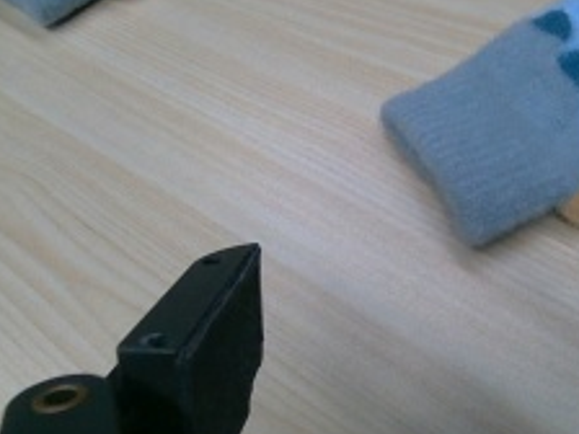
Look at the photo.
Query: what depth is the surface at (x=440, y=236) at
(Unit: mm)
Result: 156
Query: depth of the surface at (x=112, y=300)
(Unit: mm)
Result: 169
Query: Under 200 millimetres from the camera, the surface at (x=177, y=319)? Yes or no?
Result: yes
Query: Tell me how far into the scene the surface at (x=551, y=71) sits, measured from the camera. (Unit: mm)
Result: 163
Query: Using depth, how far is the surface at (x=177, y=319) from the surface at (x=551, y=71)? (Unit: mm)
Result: 141
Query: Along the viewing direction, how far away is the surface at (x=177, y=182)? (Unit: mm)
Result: 189
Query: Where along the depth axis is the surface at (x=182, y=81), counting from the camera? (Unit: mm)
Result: 216
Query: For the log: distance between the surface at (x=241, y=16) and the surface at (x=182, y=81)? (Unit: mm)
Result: 39
